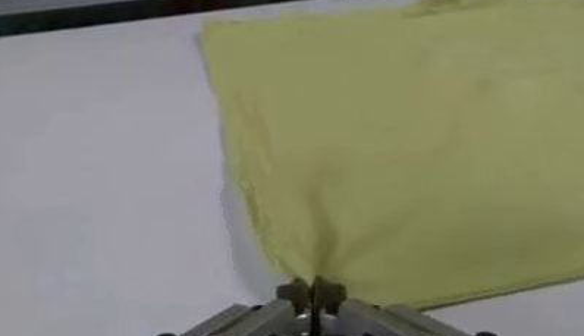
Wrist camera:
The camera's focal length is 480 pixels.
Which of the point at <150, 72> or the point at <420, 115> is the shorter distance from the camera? point at <420, 115>
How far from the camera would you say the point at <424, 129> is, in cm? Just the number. 35.0
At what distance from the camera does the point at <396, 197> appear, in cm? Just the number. 29.3
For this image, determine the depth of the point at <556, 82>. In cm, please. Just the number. 40.1
